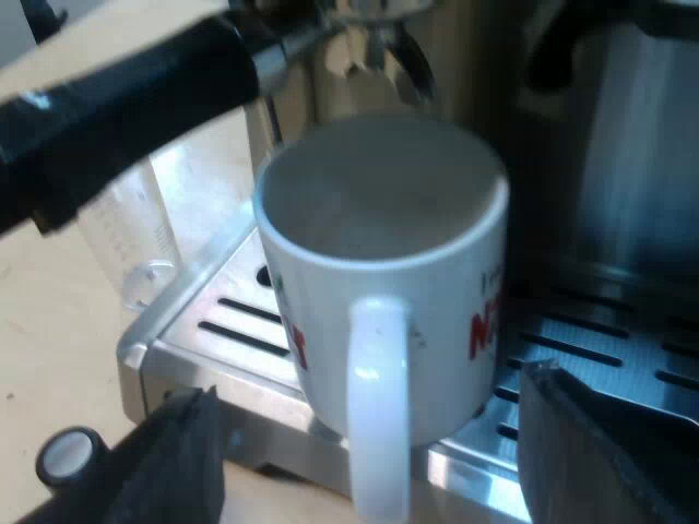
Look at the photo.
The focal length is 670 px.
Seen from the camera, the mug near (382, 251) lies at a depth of 0.262 metres.
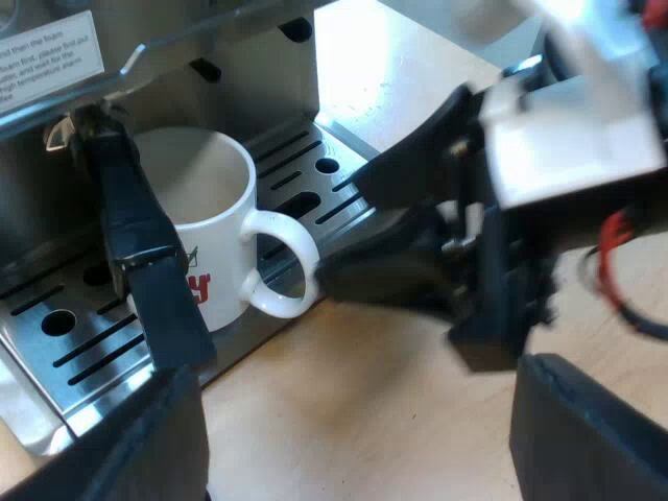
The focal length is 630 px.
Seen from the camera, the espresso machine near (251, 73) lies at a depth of 0.446 metres.
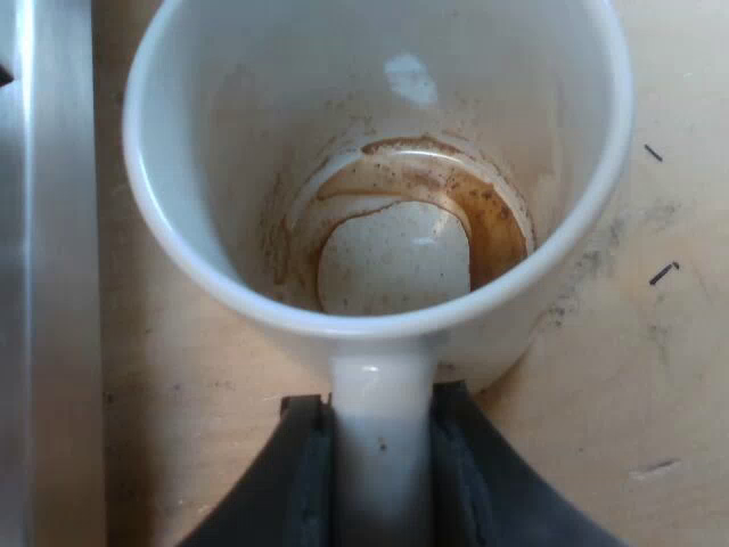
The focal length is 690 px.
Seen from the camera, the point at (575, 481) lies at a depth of 0.181 metres.
